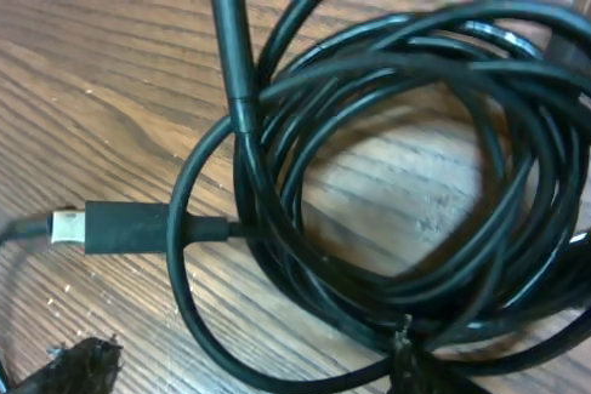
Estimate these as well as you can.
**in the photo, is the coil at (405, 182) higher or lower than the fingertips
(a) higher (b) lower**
a

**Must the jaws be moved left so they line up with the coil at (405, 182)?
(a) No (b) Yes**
a

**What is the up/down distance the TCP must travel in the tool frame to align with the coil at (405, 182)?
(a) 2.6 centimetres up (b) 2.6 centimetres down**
a

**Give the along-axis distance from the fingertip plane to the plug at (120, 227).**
0.8 centimetres

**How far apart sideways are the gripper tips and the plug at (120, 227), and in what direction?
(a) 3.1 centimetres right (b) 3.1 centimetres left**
b

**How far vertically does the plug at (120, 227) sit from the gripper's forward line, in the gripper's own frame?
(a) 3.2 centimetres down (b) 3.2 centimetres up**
b

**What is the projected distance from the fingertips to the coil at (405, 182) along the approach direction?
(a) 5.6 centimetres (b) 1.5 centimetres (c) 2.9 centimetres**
a

